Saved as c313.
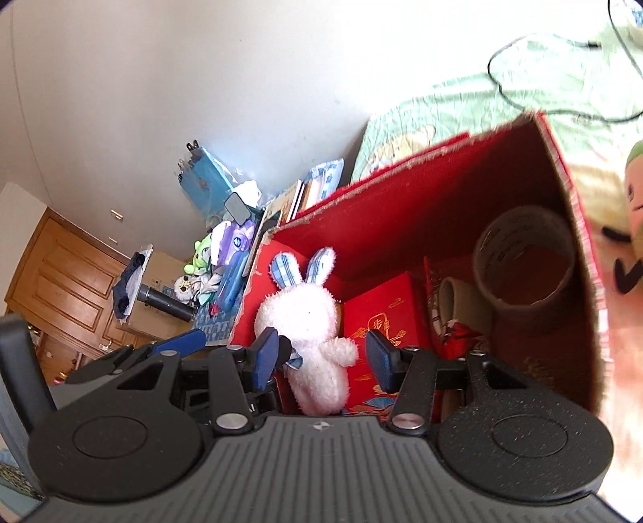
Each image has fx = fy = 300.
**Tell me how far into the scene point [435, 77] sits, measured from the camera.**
46.6 cm

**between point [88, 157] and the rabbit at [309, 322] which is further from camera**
point [88, 157]

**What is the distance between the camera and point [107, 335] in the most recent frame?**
190.6 cm

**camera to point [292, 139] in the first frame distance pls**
71.4 cm

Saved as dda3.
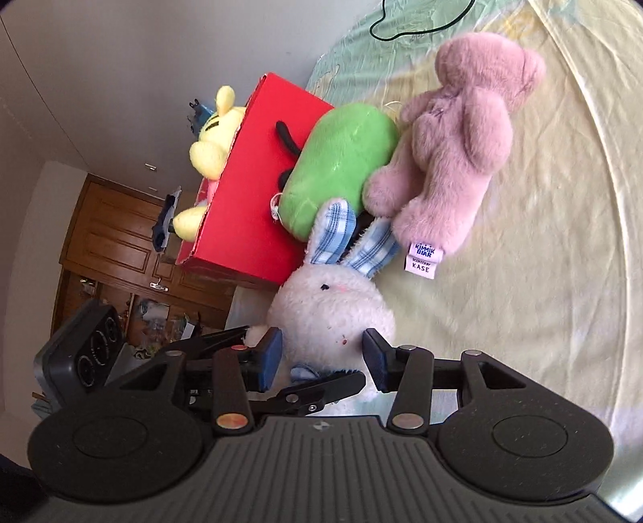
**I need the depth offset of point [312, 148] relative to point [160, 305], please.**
-228.7 cm

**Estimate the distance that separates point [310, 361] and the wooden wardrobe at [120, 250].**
283.8 cm

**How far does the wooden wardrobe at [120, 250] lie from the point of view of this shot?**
229.7 cm

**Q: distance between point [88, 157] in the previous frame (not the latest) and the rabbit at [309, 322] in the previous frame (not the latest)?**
134.2 cm

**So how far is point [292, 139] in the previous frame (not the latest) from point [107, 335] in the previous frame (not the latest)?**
224.6 cm

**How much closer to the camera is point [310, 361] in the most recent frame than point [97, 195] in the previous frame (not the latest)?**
110.6 cm

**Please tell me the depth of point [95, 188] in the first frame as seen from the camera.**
119.6 cm

